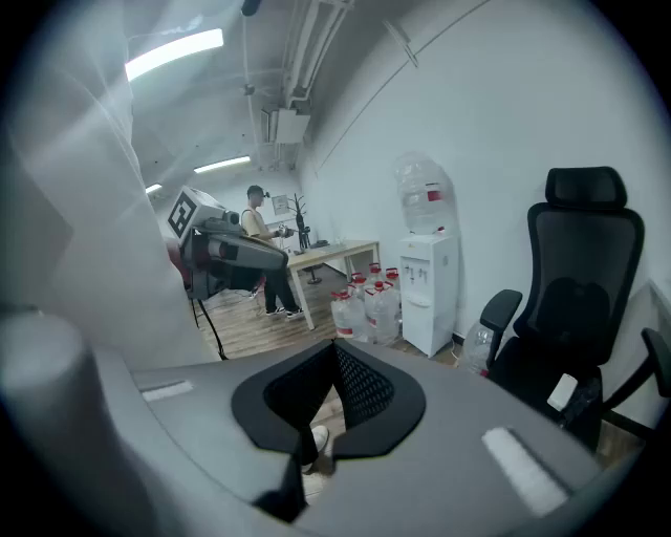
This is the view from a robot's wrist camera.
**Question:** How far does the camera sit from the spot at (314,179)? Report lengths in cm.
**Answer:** 328.6 cm

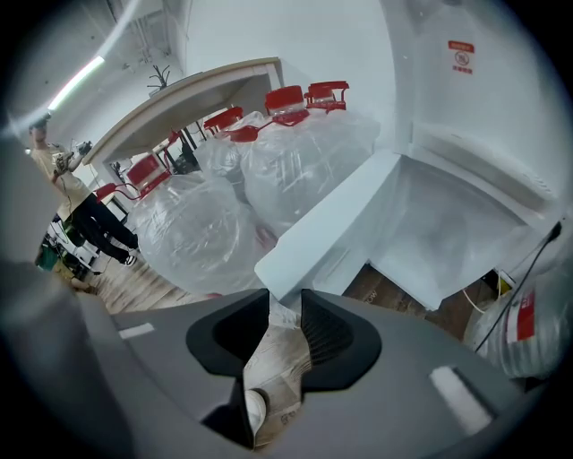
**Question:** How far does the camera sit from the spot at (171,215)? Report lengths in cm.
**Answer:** 17.6 cm

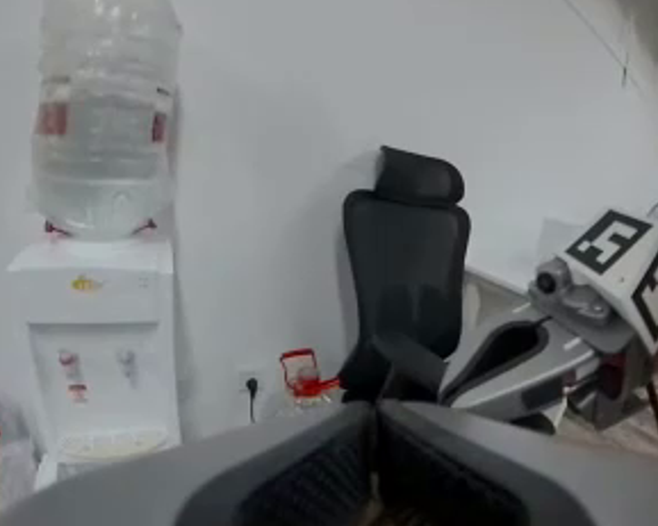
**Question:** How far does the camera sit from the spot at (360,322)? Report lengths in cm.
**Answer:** 94.6 cm

